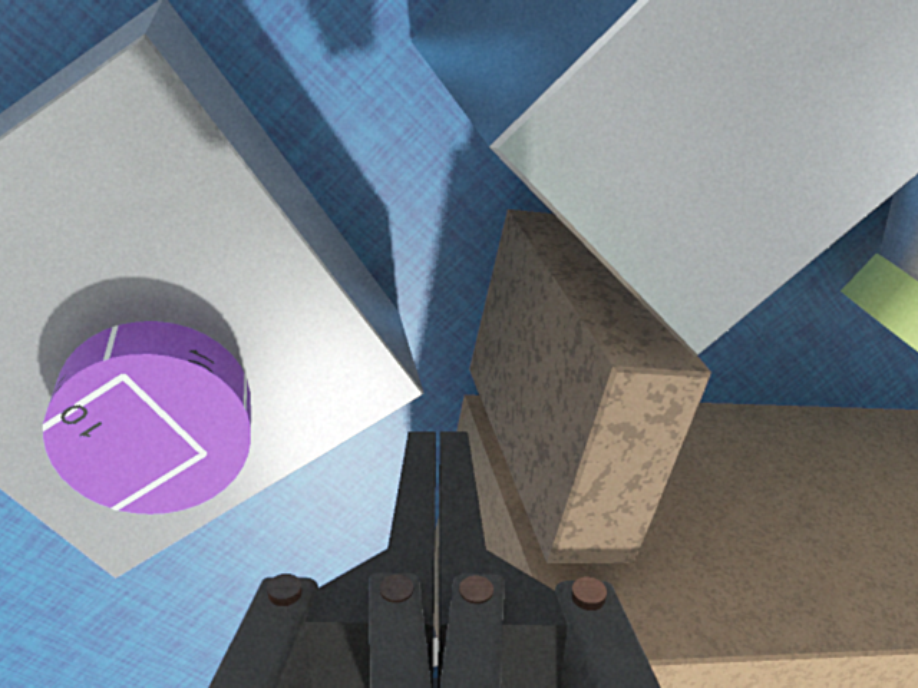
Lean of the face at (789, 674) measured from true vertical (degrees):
90
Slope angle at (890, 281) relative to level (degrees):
77
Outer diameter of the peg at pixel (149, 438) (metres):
0.04
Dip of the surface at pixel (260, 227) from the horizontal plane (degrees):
0
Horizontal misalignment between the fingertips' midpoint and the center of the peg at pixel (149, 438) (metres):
0.05
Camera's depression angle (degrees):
57
